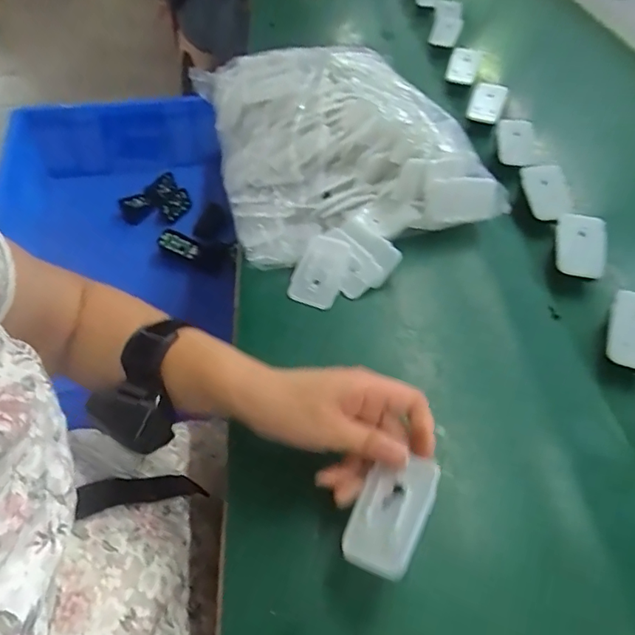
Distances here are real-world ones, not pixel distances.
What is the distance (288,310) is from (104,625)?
26.7 cm

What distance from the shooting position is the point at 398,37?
79.1cm

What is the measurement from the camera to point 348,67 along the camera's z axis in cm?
50.7

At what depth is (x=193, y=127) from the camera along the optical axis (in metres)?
0.888

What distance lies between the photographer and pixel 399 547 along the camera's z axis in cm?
27.1

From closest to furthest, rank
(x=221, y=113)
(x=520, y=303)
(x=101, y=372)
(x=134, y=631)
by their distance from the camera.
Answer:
1. (x=134, y=631)
2. (x=101, y=372)
3. (x=520, y=303)
4. (x=221, y=113)

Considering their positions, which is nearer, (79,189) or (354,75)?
(354,75)

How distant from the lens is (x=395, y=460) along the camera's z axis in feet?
0.994

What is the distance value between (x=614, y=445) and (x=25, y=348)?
41.0 cm

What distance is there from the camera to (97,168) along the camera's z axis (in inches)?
33.42

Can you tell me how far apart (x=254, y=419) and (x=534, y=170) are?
39.8 centimetres

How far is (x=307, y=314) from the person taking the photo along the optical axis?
17.45 inches

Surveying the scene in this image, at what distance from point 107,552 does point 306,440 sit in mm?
149

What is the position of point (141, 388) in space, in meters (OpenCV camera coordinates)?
(-0.125, 0.051, 0.346)

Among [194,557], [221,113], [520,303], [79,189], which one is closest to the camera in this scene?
[194,557]

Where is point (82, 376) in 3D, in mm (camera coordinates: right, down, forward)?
(-171, 43, 353)

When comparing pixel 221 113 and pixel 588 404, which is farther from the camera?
pixel 221 113

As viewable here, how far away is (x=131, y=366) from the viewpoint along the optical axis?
348 mm

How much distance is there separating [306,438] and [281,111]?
352 millimetres

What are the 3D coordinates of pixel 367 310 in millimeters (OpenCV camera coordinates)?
(46, -6, 443)

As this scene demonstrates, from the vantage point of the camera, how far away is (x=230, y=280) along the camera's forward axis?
75.2 cm

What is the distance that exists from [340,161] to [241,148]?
0.114 meters
